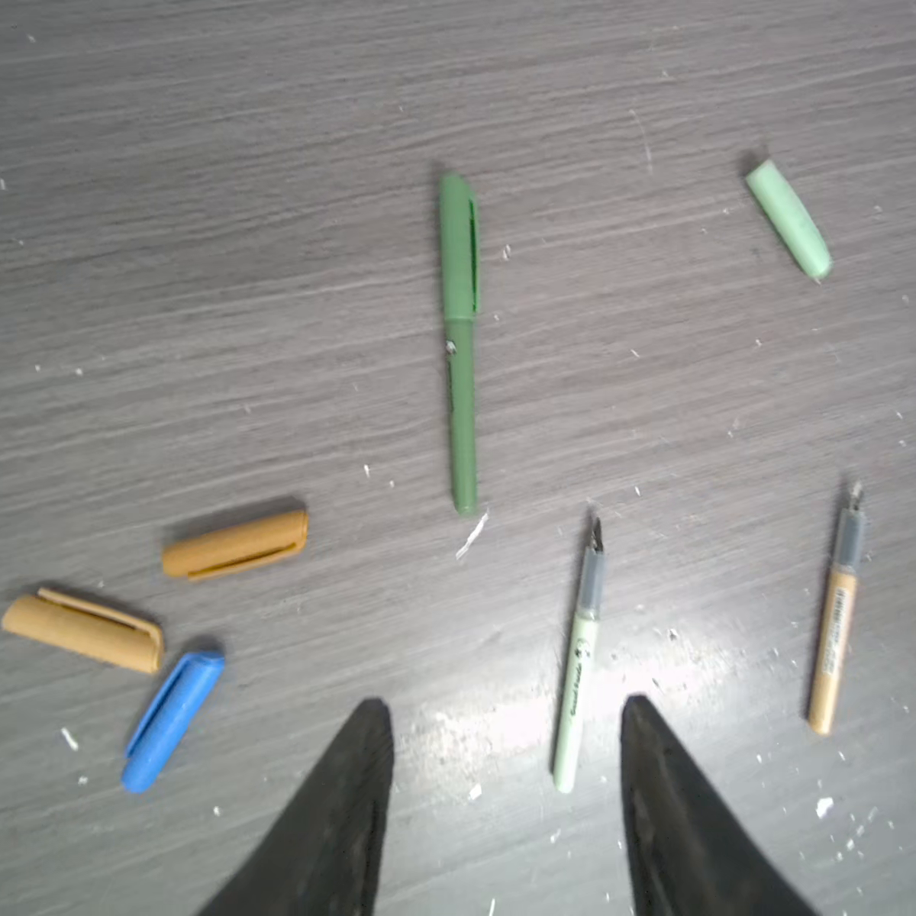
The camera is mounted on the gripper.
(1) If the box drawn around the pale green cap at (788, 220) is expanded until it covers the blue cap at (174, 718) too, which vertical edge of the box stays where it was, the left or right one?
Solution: Right.
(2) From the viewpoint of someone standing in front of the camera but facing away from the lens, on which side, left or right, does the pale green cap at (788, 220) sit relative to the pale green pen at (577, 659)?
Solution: Right.
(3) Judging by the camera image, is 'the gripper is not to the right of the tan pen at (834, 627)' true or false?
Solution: True.
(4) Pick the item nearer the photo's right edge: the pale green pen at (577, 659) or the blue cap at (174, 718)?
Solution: The pale green pen.
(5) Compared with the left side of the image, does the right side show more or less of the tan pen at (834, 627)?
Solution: More.
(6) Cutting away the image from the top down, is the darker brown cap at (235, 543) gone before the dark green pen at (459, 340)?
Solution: No.
